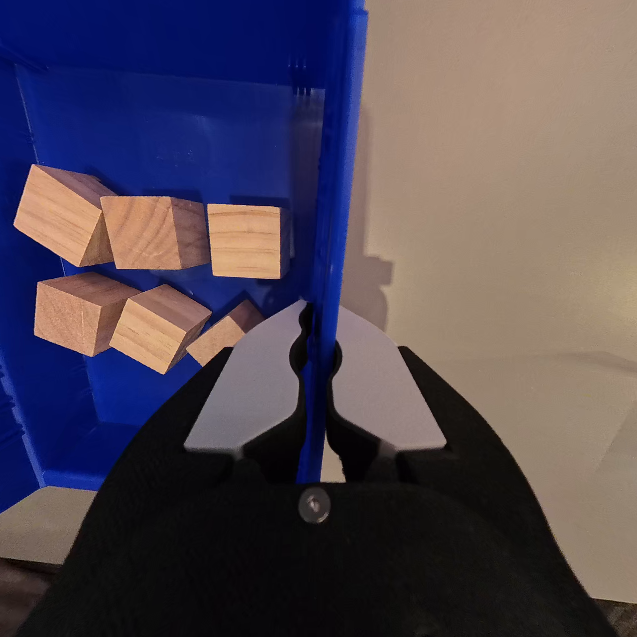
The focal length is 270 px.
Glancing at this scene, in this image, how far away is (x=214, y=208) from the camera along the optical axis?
5.50 inches

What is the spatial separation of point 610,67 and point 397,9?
120 mm

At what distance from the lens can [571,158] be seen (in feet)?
0.527

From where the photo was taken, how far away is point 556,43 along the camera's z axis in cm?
14.4

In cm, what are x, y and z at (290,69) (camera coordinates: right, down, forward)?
(-1.5, -13.1, 14.1)

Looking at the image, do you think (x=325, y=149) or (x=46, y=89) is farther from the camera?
(x=46, y=89)

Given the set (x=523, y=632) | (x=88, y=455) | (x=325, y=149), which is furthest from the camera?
(x=88, y=455)

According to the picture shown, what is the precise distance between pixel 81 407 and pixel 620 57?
42.7 cm

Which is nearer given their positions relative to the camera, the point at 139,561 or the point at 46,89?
the point at 139,561

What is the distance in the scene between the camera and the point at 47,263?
18.5 cm

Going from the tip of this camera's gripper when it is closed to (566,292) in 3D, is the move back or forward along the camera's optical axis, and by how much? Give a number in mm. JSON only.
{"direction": "forward", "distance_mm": 41}

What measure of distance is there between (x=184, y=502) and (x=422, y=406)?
6.0 centimetres

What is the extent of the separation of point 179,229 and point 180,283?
5.6 centimetres

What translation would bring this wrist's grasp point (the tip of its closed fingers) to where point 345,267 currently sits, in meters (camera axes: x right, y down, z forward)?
(0.021, -0.030, 0.044)

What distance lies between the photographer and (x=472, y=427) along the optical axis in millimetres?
69

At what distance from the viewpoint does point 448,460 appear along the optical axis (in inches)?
2.43

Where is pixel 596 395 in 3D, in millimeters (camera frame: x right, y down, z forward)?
(220, 61, 212)

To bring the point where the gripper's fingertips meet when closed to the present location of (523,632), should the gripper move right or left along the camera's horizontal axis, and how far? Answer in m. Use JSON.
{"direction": "right", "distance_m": 0.029}

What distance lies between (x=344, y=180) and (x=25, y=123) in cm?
21.7

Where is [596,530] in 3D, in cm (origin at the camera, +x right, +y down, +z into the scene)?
(27.4, 20.9, 26.4)

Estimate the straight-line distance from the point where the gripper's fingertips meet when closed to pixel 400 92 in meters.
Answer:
0.134

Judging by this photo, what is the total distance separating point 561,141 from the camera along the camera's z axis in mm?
158

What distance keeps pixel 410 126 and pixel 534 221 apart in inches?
3.94

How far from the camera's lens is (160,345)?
16.8 cm

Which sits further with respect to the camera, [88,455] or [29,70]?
[88,455]

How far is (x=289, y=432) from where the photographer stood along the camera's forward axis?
71mm

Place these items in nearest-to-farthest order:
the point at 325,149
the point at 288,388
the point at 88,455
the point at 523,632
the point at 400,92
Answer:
the point at 523,632 → the point at 288,388 → the point at 325,149 → the point at 400,92 → the point at 88,455
